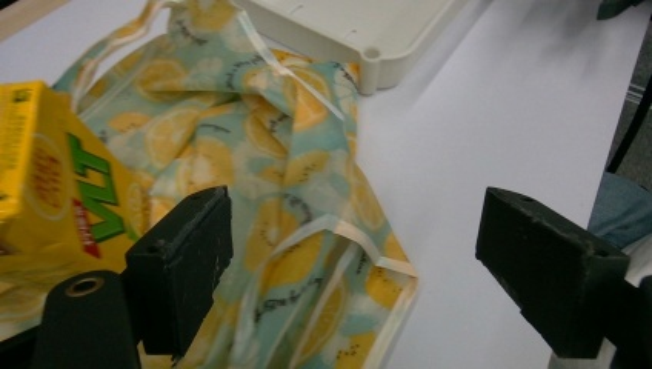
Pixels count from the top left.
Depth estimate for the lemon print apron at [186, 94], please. Approx. 0.244 metres
